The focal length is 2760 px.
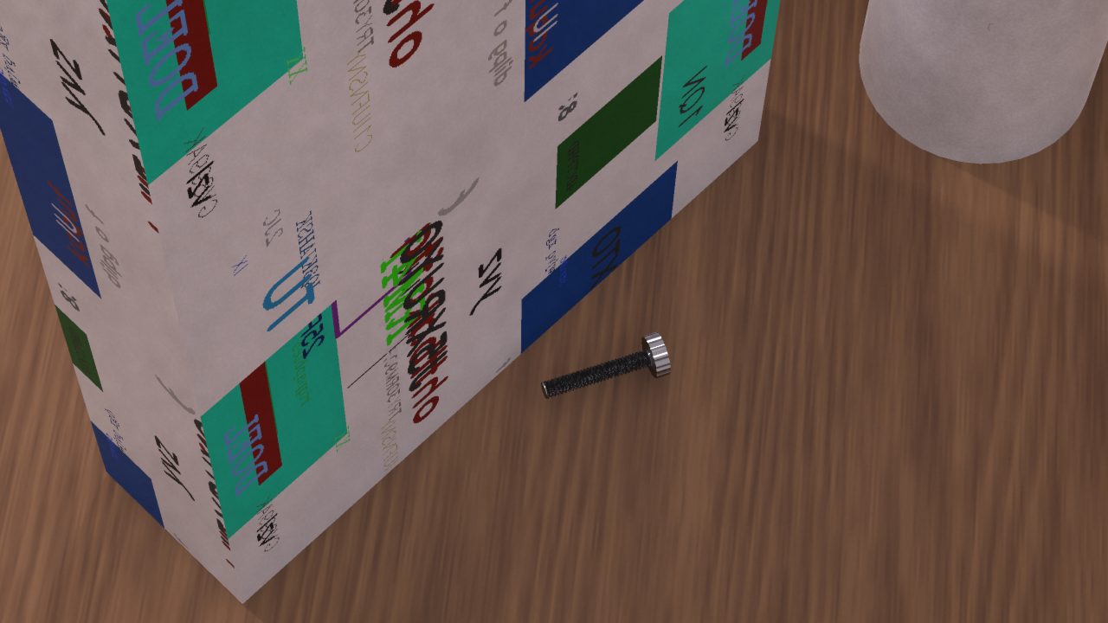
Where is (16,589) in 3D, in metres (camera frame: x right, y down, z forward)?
(-0.139, 0.072, 0.717)

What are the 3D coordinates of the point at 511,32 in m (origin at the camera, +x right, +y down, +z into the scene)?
(-0.009, -0.061, 0.605)

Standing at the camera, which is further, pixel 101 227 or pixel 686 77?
pixel 686 77

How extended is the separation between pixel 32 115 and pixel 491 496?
0.218 meters

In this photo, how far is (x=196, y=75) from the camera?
1.675ft

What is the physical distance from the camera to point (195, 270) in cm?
56.4

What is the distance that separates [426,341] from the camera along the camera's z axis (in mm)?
690

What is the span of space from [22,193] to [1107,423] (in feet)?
1.006

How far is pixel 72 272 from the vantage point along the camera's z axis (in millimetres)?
614

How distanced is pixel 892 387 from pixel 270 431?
0.610 feet

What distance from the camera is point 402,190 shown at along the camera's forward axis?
0.617 metres

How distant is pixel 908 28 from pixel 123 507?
24.6cm

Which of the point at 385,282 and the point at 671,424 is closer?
the point at 385,282

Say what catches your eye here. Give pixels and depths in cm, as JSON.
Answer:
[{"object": "bolt", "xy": [615, 368], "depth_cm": 74.1}]

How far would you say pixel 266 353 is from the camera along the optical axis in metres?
0.620

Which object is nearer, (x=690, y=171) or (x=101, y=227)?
(x=101, y=227)

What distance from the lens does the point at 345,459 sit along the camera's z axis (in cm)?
70.3

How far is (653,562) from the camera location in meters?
0.724
